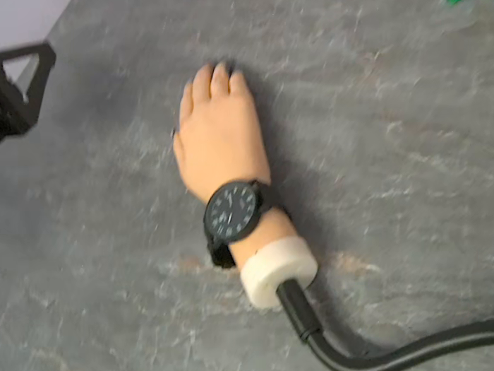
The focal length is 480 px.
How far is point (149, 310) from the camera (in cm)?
37.6
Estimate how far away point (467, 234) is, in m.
0.294
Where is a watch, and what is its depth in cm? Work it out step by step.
Position in the image: (238, 205)
Edge pixels: (208, 250), (260, 182)
Span in pixels = √((260 - 208)² + (250 - 182)²) = 86 px
Actual span ≈ 5.6 cm
Distance = focal length × actual span / span in pixels = 480 × 5.6 / 86 = 31.3 cm
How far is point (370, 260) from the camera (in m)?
0.314
